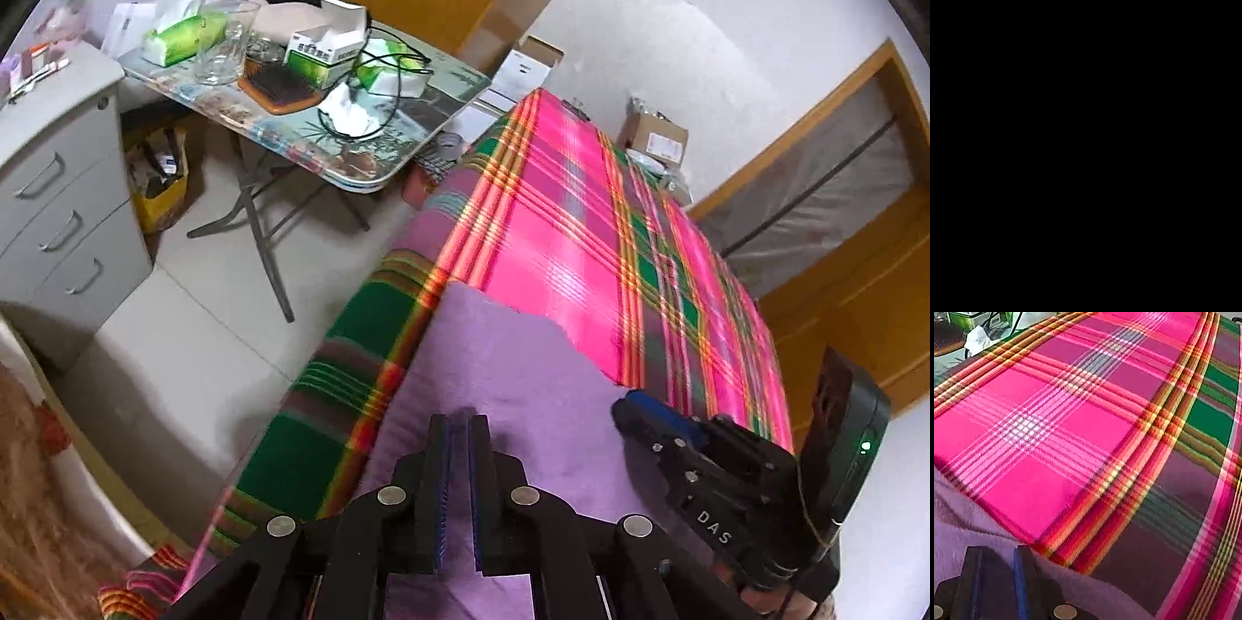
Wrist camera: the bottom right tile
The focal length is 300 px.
1. Straight-line distance, the surface at 1188,475 to the surface at 1153,425? No need to be exact.
The vector from the surface at 1188,475 to the surface at 1153,425 has a length of 2 inches.
2. The surface at 1104,548 and the surface at 1188,475: which of them is farther from the lens?
In this photo, of the surface at 1104,548 and the surface at 1188,475, the more distant one is the surface at 1188,475.
3. Compute the depth of the surface at 1030,434 in camera coordinates. No need to be exact.
The camera is separated from the surface at 1030,434 by 7 inches.
4. Please tell me the depth of the surface at 1153,425 as seen from the camera. No need to be exact.
The estimated depth of the surface at 1153,425 from the camera is 8 inches.
5. What's the distance from my viewpoint to the surface at 1071,530? No need to be exact.
The estimated depth of the surface at 1071,530 from the camera is 6 inches.
6. Determine the distance from the surface at 1139,540 to the surface at 1030,434. No need to be exact.
A string stretched from the surface at 1139,540 to the surface at 1030,434 would measure 4 inches.
